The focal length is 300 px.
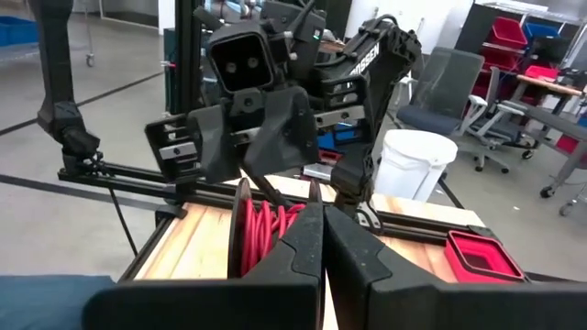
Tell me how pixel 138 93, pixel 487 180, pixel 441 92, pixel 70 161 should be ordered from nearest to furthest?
1. pixel 70 161
2. pixel 441 92
3. pixel 487 180
4. pixel 138 93

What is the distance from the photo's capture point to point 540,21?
4213mm

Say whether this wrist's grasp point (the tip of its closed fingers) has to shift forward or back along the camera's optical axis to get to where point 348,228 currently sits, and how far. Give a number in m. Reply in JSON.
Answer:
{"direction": "back", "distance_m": 0.027}

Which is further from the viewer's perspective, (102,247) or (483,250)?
(102,247)

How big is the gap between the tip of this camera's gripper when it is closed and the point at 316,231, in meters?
0.029

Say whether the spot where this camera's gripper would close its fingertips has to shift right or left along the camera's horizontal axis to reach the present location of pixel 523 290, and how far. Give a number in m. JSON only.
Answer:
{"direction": "right", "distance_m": 0.016}

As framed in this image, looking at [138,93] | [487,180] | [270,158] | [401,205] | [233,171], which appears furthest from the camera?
[138,93]

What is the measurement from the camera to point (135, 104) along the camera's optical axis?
3.048m

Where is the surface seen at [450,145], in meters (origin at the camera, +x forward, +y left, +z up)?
(1.817, -0.958, 0.132)

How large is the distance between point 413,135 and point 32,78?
3.918 metres

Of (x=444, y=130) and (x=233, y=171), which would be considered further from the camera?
(x=444, y=130)

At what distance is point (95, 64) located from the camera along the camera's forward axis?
3971mm

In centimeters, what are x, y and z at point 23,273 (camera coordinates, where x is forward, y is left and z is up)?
(124.3, 114.7, -45.2)

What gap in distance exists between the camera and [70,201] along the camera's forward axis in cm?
167.2

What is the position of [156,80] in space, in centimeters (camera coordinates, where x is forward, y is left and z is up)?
(385.9, 181.4, 113.1)

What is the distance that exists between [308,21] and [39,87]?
3844 mm

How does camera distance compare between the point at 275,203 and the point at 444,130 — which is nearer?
the point at 275,203

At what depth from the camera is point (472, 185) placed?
9.303 feet

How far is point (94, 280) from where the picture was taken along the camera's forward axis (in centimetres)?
53.0

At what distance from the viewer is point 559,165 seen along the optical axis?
374.5 cm

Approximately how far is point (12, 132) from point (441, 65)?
3606 millimetres

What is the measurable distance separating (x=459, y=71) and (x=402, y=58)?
2647 mm

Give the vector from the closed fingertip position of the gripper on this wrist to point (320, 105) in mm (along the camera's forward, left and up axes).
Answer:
(130, -10, 67)

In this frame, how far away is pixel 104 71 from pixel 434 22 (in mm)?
4643

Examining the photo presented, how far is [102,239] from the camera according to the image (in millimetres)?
1479

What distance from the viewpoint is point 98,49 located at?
471.5 cm

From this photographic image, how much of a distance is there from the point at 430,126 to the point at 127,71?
3834 mm
